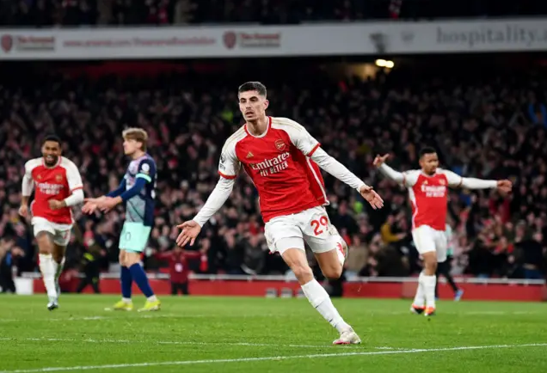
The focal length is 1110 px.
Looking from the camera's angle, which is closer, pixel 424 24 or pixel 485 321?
pixel 485 321

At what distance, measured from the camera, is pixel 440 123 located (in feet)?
105

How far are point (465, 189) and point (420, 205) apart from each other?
1233 cm

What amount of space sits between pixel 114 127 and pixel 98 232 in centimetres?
751

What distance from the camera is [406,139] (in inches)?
1228

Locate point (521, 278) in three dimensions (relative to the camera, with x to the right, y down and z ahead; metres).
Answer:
(5.56, 2.07, 24.79)

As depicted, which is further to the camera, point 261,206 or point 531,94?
point 531,94

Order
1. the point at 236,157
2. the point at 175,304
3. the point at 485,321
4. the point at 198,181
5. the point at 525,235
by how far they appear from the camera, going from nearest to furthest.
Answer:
the point at 236,157, the point at 485,321, the point at 175,304, the point at 525,235, the point at 198,181

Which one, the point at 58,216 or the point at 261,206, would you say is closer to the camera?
the point at 261,206

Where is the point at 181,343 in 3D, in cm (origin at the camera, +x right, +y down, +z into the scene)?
(-87, 147, 1038)

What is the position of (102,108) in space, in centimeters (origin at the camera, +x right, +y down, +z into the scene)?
(-552, -252, 3582)

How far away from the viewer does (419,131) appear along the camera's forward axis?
3176 cm

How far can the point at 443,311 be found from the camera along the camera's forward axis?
59.1 ft

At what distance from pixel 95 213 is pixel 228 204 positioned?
3.70 meters

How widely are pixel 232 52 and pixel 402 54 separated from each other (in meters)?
5.14

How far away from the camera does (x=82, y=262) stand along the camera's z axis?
27.3 metres

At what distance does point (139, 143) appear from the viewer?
16.3 meters

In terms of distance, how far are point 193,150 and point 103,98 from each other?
5.25 m

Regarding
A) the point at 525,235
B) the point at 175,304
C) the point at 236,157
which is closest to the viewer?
the point at 236,157

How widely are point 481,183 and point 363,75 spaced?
2000 centimetres

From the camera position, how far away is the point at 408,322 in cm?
1433

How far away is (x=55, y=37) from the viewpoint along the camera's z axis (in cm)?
3388

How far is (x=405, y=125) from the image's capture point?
32.0 metres
